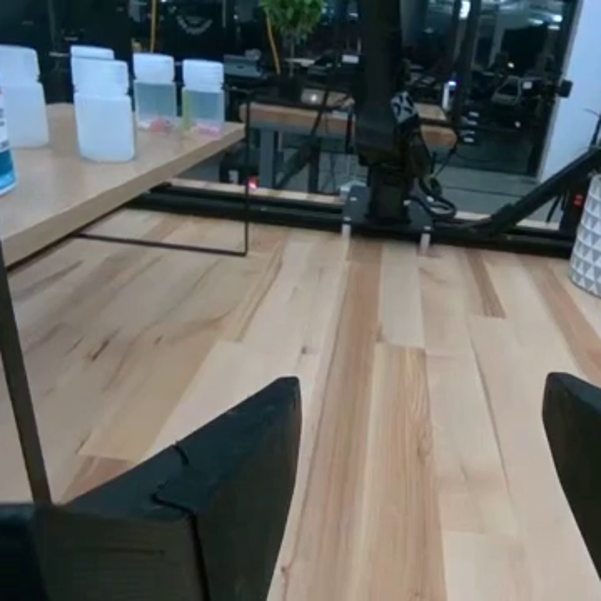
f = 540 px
the translucent bottle near <154, 65> target offset from the gripper tips: 18.5 cm left, 8.9 cm up, 36.9 cm forward
lateral gap from the fingertips to the white bottle near <102, 97>: 18.6 cm left
the white bottle near <102, 97> distance from lens: 34.7 cm
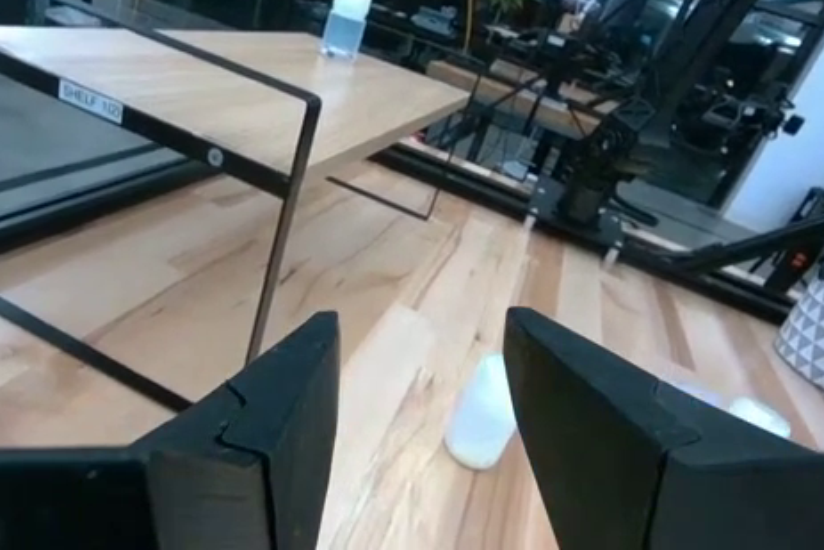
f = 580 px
the white bottle near <483, 426> target offset from the gripper tips: 5.2 cm right, 15.2 cm down, 16.7 cm forward
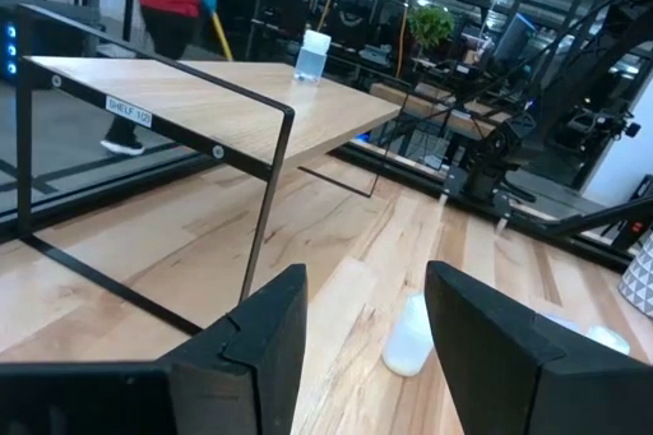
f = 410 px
the white bottle near <410, 345> target offset from the gripper tips: 5.2 cm right, 15.1 cm down, 16.7 cm forward
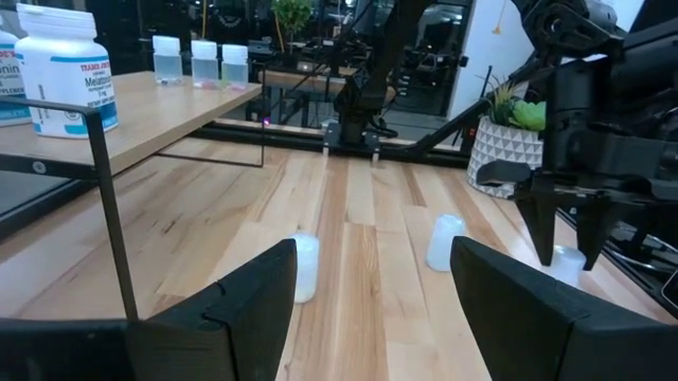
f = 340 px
the blue label near <17, 112> target offset from the gripper tips: 25.0 cm left, 2.6 cm up, 15.7 cm forward
